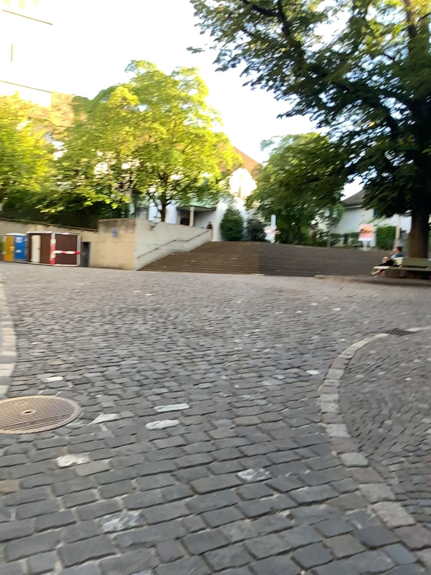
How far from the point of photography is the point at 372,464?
289 cm

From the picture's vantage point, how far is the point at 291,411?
372cm

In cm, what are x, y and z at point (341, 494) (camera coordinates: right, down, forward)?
(68, 114, 256)

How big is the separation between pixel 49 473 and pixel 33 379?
1695 mm

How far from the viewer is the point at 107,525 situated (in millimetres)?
2160

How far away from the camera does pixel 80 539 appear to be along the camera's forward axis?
6.76 ft

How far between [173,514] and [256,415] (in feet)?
4.60

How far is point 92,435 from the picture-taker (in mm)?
3064

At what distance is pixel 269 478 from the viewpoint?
2.67 meters

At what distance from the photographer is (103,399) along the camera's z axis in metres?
3.70

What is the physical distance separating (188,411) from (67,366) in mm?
1544

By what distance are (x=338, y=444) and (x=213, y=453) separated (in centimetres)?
87

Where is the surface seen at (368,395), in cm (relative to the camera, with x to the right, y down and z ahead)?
(131, 98, 408)

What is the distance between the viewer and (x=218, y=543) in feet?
6.84

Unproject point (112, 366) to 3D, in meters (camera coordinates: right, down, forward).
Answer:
(-0.98, 0.81, 4.57)

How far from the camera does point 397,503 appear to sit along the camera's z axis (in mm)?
2477
